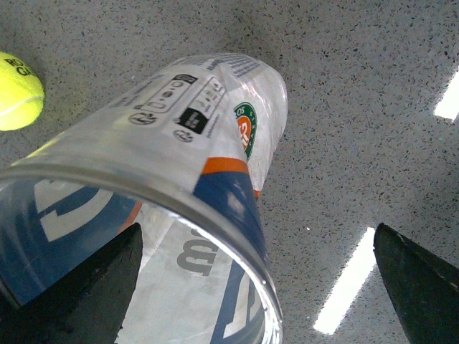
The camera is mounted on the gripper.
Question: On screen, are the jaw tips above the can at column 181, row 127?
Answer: no

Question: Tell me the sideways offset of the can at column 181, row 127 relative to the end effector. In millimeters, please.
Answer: left by 23 mm

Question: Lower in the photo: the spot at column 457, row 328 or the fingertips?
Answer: the spot at column 457, row 328

